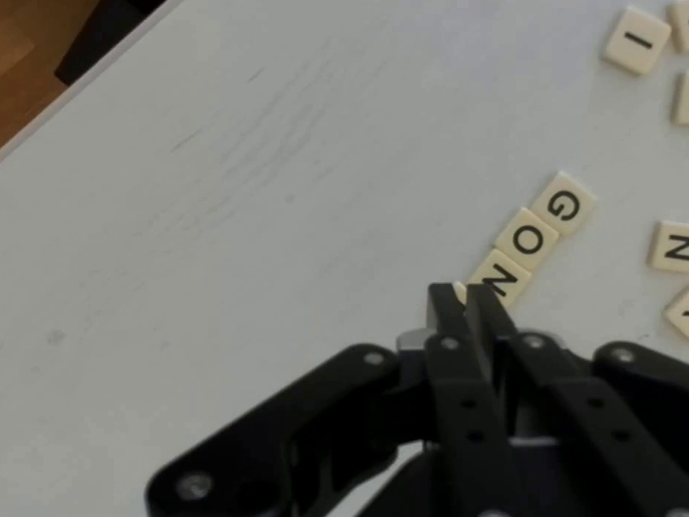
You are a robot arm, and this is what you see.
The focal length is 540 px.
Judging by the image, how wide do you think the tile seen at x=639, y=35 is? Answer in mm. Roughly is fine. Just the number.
19

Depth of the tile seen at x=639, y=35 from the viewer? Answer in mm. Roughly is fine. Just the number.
194

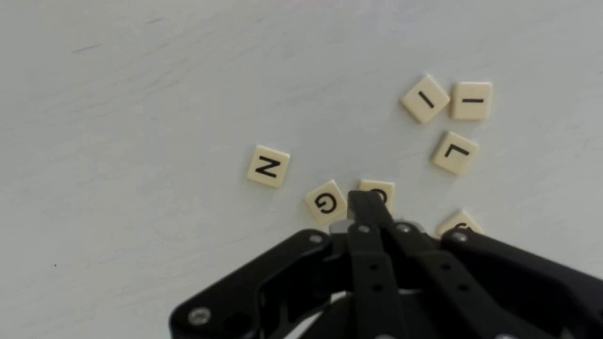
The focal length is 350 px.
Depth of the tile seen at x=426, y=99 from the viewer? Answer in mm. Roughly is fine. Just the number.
174

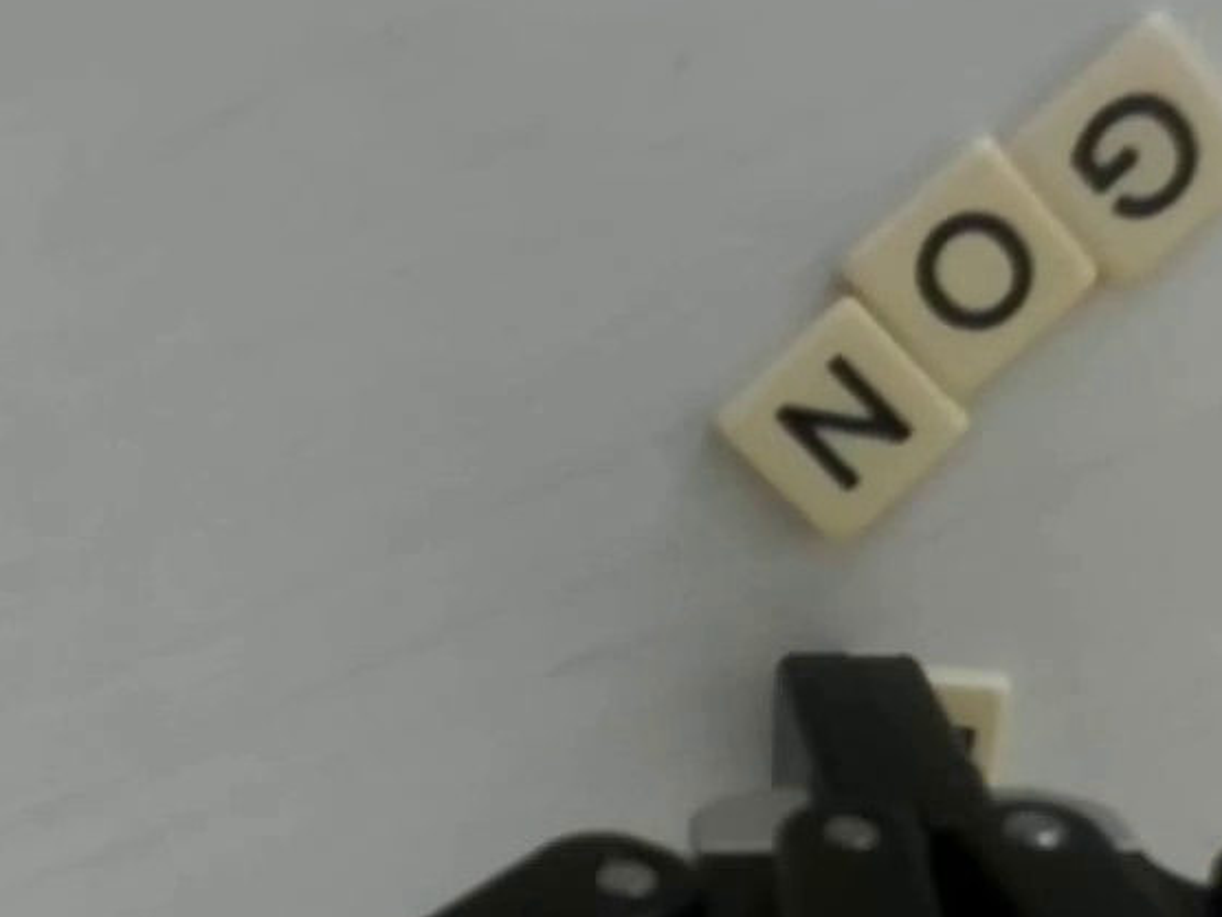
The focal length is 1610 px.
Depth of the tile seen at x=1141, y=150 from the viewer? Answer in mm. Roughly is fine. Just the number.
155

